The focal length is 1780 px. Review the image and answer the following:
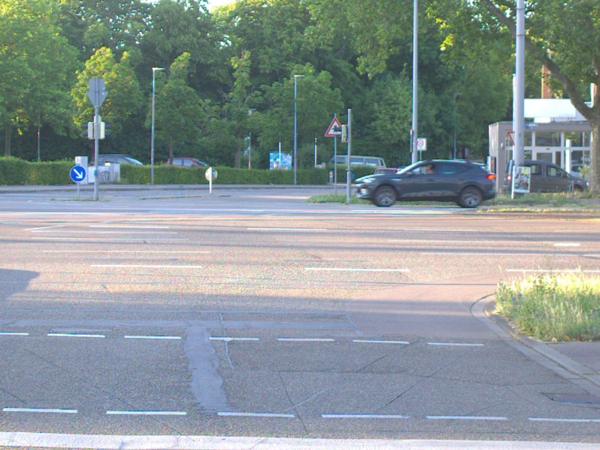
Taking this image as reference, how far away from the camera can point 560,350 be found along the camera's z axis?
16170mm

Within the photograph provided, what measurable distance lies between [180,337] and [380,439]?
5.58 meters

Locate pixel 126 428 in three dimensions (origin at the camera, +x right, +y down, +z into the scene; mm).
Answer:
(-1051, 1229, 10805)

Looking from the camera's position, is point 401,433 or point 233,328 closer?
point 401,433

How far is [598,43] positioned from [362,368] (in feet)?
166

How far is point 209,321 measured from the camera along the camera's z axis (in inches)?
692

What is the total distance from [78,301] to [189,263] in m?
6.48

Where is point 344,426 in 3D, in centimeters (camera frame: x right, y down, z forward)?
(27, 124, 1106)

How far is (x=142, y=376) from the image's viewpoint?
13.2 metres

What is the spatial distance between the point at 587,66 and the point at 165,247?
39057 mm

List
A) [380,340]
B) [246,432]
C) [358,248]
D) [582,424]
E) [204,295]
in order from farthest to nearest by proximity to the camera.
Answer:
[358,248] → [204,295] → [380,340] → [582,424] → [246,432]

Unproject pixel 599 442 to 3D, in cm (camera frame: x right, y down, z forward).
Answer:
(178, 129, 1074)

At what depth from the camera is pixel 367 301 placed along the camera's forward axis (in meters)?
20.6

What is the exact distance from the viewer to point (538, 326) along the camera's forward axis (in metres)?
17.2

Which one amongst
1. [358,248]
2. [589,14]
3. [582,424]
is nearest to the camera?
[582,424]

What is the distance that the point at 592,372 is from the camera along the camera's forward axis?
1450 centimetres

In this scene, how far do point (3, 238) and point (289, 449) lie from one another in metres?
20.9

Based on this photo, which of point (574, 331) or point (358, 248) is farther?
point (358, 248)

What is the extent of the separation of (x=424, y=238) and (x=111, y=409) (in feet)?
68.8

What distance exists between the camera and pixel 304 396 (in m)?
12.6

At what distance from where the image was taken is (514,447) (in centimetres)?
1040

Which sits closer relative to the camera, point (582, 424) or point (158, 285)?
point (582, 424)

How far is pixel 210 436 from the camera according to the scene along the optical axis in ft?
34.9
